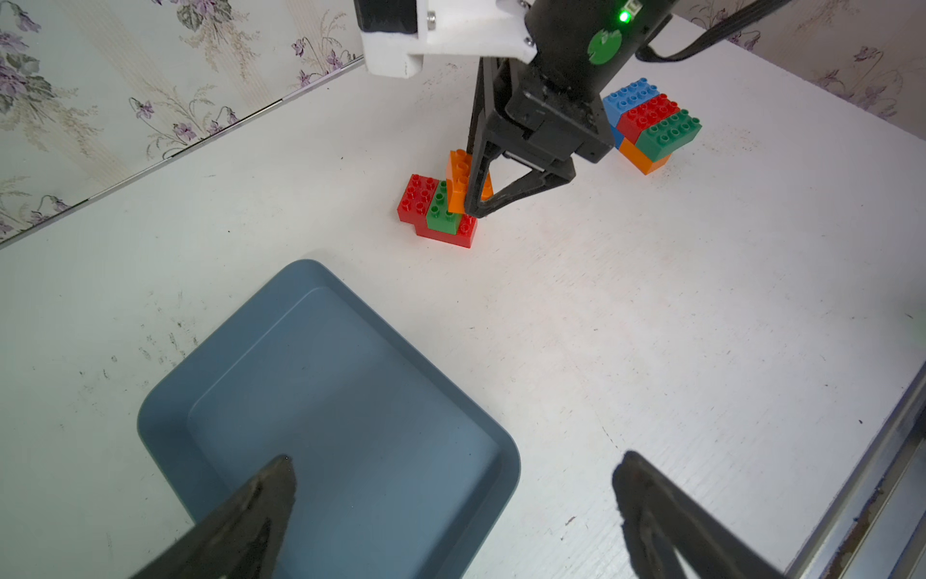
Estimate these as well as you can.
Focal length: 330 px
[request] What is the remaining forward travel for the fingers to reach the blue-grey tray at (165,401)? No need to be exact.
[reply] 14 centimetres.
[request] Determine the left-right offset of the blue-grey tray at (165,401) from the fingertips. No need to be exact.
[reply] 25 centimetres to the left.
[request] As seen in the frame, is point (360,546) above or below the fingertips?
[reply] Below.
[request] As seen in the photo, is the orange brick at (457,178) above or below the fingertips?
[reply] Above.
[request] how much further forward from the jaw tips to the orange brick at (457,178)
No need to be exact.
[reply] 19 centimetres.
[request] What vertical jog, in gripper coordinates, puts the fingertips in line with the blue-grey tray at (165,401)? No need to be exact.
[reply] 12 centimetres down.
